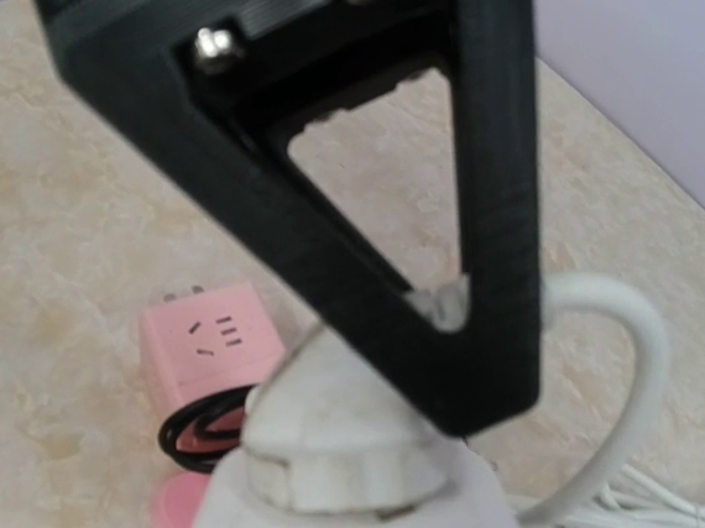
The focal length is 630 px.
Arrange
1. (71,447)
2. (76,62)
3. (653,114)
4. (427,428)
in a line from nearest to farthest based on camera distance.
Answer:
(76,62)
(427,428)
(71,447)
(653,114)

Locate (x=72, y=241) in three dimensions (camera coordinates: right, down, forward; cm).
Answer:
(-17.0, -1.3, 36.4)

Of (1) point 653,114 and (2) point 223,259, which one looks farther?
(1) point 653,114

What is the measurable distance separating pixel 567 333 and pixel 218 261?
0.782 ft

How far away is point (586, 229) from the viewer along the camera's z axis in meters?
0.491

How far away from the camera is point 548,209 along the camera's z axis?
49.2 cm

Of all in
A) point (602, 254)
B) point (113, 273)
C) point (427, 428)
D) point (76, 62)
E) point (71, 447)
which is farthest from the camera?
point (602, 254)

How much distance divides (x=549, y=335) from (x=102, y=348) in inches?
11.18

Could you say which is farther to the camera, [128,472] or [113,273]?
[113,273]

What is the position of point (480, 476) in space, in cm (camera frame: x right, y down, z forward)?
(2.1, 3.5, 10.1)

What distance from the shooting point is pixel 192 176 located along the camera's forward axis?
3.14 inches

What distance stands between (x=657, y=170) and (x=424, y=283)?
0.311 metres

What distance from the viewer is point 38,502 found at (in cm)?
27.4

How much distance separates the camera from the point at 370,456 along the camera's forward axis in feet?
0.296

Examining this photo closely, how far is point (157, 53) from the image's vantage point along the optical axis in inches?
2.89

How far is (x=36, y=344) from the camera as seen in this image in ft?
1.051

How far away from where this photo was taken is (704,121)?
0.533 meters

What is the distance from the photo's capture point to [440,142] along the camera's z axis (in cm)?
50.5

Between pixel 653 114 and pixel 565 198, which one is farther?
pixel 653 114

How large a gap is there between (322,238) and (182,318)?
0.724 ft

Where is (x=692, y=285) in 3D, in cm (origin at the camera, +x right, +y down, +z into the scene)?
(28.3, 1.8, 48.9)

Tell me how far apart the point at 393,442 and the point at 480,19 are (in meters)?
0.059

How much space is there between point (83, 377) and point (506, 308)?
11.42 inches
